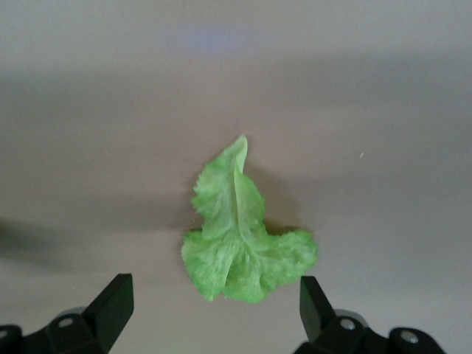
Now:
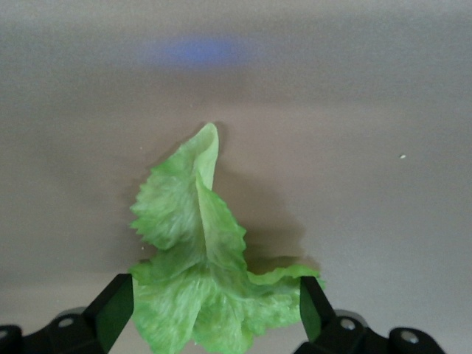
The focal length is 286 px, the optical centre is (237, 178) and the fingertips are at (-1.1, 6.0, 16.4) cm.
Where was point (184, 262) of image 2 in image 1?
[223, 227]
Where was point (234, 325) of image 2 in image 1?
[254, 276]
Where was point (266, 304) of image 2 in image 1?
[277, 260]
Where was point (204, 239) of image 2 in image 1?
[237, 210]
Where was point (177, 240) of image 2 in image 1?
[219, 211]
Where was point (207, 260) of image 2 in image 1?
[238, 225]
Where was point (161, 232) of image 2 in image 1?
[209, 206]
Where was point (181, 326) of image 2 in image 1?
[219, 273]
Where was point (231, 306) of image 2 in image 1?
[253, 262]
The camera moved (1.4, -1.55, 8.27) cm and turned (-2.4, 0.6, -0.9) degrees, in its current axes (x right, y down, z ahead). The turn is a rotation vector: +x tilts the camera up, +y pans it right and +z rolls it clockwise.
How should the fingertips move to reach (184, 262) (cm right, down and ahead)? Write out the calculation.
Match in image 1: (223, 227)
Lens distortion: small
With the camera's turn undone = (223, 227) rotated by (2.4, -0.6, 0.9) degrees = (219, 215)
Shift in y = 215 − 262 = -47 px
Pixels from centre = 215 − 178 = 37 px
Depth = (focal length × move down − pixels from centre × move ahead) ÷ shift = (286 × (-1.55) − 37 × 8.27) ÷ (-47) = (-443.3 − 305.99) ÷ (-47) = -749.29 ÷ (-47) = 15.9 cm
Right of the camera = (x − centre x) × depth ÷ focal length = (184 − 237) × 15.9 ÷ 286 = -2.9 cm
Down from the camera = (y − centre y) × depth ÷ focal length = (262 − 178) × 15.9 ÷ 286 = 4.7 cm
Offset = (right, down, depth) − fingertips = (-2.9, 4.7, 15.9) − (-1.1, 6.0, 16.4) = (-1.8, -1.3, -0.5) cm
Would closing now pinch that exact spot? maybe
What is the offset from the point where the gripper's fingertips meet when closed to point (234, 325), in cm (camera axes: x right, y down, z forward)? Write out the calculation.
Match in image 1: (254, 276)
Lens distortion: small
With the camera's turn undone = (254, 276) rotated by (2.4, -0.6, 0.9) degrees = (249, 263)
Shift in y = 263 − 325 = -62 px
Pixels from centre = 263 − 178 = 85 px
Depth = (focal length × move down − pixels from centre × move ahead) ÷ shift = (286 × (-1.55) − 85 × 8.27) ÷ (-62) = (-443.3 − 702.95) ÷ (-62) = -1146.25 ÷ (-62) = 18.5 cm
Right of the camera = (x − centre x) × depth ÷ focal length = (234 − 237) × 18.5 ÷ 286 = -0.2 cm
Down from the camera = (y − centre y) × depth ÷ focal length = (325 − 178) × 18.5 ÷ 286 = 9.5 cm
Offset = (right, down, depth) − fingertips = (-0.2, 9.5, 18.5) − (-1.1, 6.0, 16.4) = (0.9, 3.5, 2.1) cm
Would closing now pinch that exact spot? no
